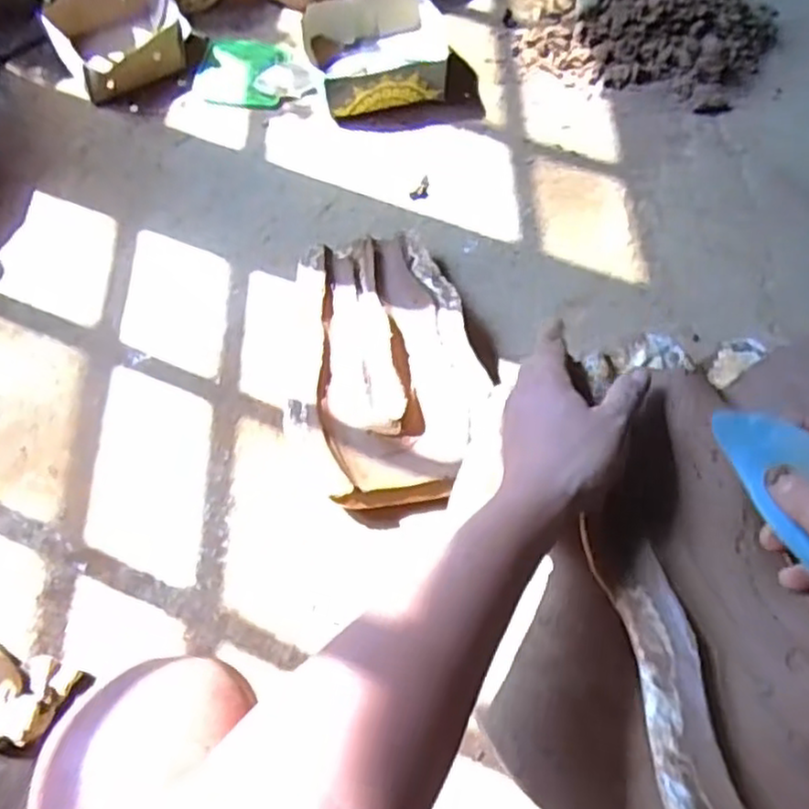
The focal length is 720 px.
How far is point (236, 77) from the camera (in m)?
1.093
